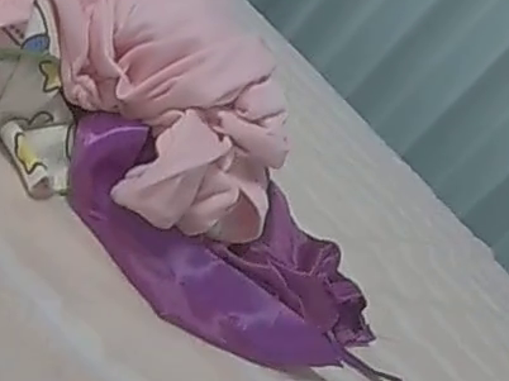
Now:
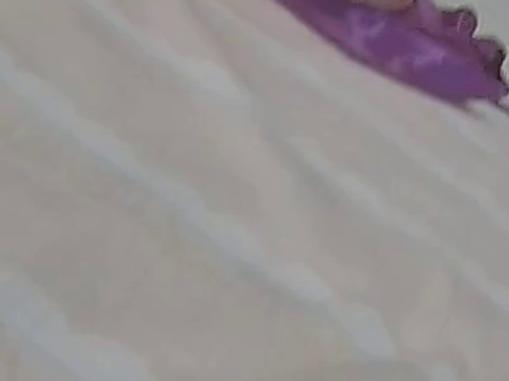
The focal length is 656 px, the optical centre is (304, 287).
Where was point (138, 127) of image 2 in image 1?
out of view
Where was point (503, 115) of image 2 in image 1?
[352, 375]
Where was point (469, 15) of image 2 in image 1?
[332, 250]
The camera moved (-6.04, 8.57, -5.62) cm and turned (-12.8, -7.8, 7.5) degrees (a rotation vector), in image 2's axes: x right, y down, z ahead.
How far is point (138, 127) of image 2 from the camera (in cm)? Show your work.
Same point in image 1: out of view, so can't triangulate
Estimated depth ≈ 23.6 cm
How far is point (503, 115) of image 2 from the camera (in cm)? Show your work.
Same point in image 1: (352, 375)
Lens distortion: too large to triangulate
Estimated depth ≈ 48.5 cm
